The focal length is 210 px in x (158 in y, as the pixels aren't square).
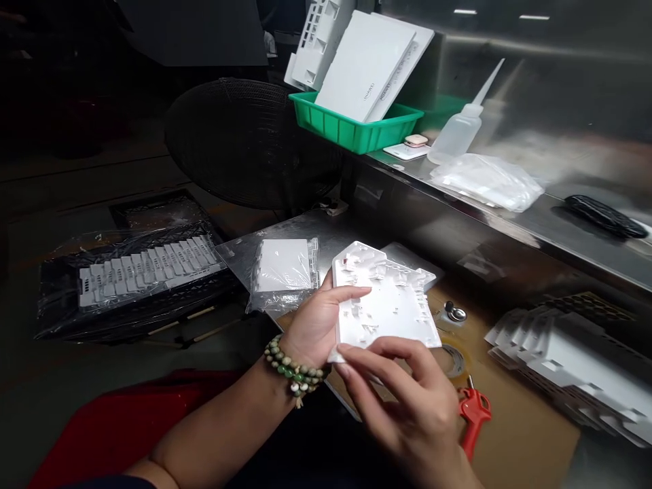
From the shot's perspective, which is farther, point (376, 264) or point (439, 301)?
point (439, 301)

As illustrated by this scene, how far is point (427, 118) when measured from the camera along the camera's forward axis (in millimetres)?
456

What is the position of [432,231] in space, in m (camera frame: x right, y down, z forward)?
(0.381, -0.063, 0.719)

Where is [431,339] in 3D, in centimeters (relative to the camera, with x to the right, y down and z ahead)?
(16.5, 19.8, 31.3)

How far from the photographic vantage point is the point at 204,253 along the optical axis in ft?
3.383

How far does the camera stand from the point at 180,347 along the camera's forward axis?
124.0cm

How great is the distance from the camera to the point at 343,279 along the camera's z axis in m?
0.253

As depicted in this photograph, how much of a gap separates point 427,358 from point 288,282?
449 mm

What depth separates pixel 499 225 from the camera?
0.302m

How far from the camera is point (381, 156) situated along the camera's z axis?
44.5cm

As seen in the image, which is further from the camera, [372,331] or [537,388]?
[537,388]

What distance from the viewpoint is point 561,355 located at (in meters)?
0.340

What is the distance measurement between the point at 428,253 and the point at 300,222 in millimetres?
504

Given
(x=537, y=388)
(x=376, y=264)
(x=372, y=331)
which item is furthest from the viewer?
(x=537, y=388)

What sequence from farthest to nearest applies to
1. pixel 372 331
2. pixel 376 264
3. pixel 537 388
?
pixel 537 388 → pixel 376 264 → pixel 372 331

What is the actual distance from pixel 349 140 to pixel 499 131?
28.5 centimetres

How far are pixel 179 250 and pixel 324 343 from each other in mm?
1062

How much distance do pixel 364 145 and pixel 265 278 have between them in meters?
0.477

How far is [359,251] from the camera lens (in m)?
0.268

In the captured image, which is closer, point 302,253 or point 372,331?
point 372,331

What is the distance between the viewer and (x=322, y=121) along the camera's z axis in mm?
444

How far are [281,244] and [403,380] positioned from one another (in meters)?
0.585

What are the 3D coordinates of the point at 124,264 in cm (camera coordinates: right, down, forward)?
(-84.0, 11.5, 100.6)
